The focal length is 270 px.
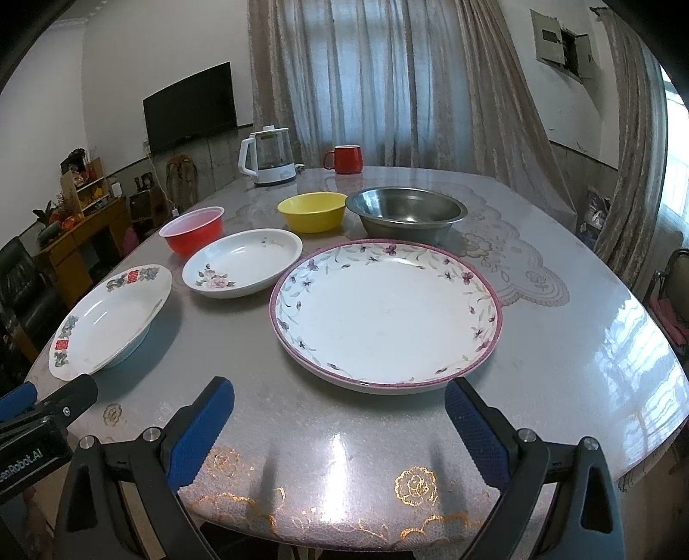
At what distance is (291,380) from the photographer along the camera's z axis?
0.19 m

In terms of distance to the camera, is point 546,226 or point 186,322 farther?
point 546,226

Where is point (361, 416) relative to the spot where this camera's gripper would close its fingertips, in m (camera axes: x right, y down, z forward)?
(0.014, 0.042, 0.037)

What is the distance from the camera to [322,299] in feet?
0.85

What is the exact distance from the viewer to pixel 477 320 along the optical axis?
0.695 feet

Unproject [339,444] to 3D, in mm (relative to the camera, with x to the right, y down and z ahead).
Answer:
(0, 91, 151)

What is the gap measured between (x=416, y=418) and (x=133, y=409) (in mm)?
230

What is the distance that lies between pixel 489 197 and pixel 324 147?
150.3cm

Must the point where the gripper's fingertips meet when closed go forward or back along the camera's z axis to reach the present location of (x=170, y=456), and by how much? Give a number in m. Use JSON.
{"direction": "back", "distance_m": 0.075}

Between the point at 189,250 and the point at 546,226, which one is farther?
the point at 546,226

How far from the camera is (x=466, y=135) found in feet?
4.58

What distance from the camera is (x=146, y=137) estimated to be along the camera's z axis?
1673mm

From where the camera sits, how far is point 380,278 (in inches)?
10.98

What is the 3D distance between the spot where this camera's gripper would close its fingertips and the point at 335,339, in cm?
8.9

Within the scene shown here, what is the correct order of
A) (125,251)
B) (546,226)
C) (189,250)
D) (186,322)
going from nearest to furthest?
(186,322)
(189,250)
(546,226)
(125,251)

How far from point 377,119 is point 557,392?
1.92m

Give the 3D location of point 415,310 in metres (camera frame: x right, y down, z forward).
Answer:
(0.071, 0.009, 0.239)

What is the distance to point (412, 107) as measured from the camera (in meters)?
1.41

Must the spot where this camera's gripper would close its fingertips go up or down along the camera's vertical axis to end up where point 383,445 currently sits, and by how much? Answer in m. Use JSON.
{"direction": "down", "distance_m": 0.055}

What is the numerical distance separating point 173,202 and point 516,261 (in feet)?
8.71

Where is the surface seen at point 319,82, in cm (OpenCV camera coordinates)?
(-13.7, -152.5, 138.4)

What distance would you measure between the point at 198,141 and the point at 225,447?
2460 mm

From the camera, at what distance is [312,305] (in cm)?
25.0

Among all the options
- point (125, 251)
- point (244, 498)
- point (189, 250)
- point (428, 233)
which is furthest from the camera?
point (125, 251)

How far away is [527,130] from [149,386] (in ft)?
7.22

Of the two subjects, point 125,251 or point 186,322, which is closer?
point 186,322

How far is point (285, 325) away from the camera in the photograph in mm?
215
